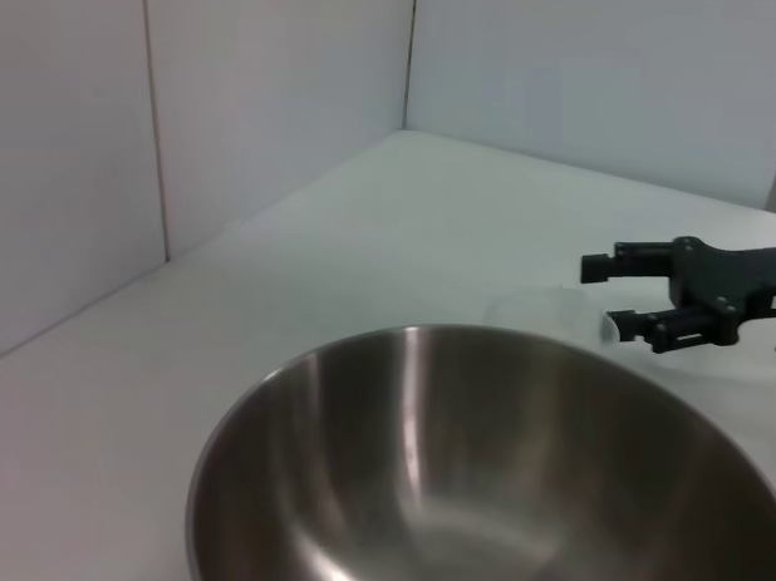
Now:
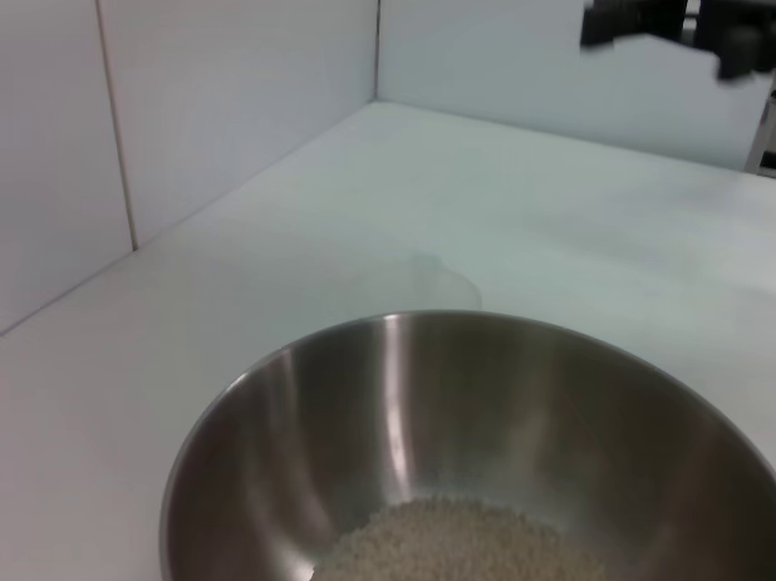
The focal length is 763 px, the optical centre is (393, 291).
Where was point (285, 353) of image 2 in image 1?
[311, 357]
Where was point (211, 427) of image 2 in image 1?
[241, 422]
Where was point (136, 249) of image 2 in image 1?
[169, 260]
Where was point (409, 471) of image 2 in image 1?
[423, 480]
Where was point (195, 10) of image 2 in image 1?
[238, 37]
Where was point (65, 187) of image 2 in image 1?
[110, 198]
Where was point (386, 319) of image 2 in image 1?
[406, 330]
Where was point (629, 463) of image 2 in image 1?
[633, 480]
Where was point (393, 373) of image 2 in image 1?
[411, 384]
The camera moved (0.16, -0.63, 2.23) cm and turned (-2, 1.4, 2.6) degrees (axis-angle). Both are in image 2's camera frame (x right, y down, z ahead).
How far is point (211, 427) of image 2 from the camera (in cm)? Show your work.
Same point in image 1: (241, 422)
Lens distortion: small
Corrected for the turn = (241, 422) rotated by (2, -1.4, -2.6) degrees = (228, 402)
Disparity in y = 402 - 427 = -25 px
Pixels from centre = 402 - 291 = 111 px
Depth = (focal length * move down - pixels from centre * move ahead) / disparity = (763 * (-0.63) - 111 * 2.23) / (-25) = (-480.69 - 247.53) / (-25) = -728.22 / (-25) = 29.1 cm
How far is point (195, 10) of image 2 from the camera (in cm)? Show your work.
Same point in image 1: (238, 37)
Lens distortion: small
Corrected for the turn = (238, 37) rotated by (2, -1.4, -2.6) degrees = (204, 13)
Disparity in x = 204 - 195 = 9 px, too small to triangulate
Depth ~ 54.7 cm
